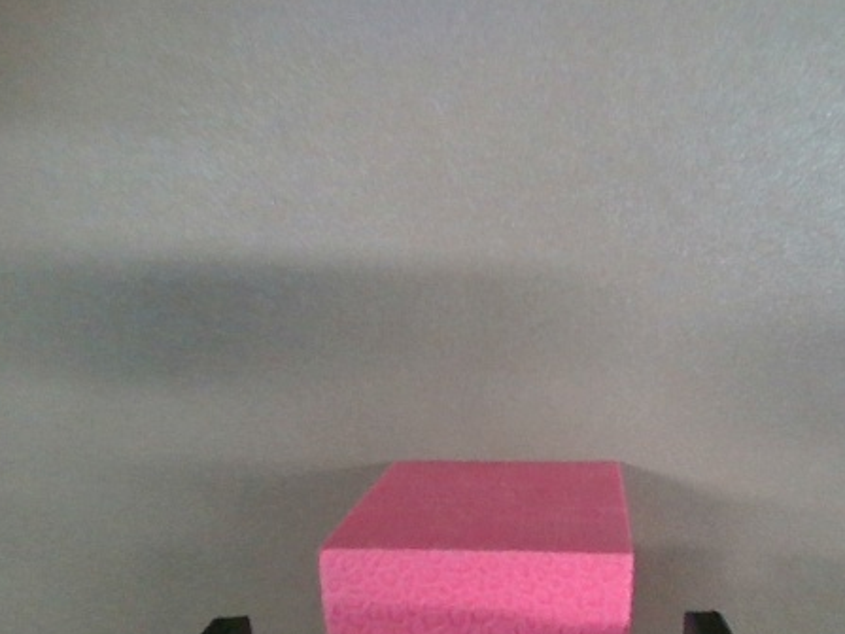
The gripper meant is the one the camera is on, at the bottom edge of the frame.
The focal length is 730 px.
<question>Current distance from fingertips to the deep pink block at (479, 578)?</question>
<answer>34 mm away.</answer>
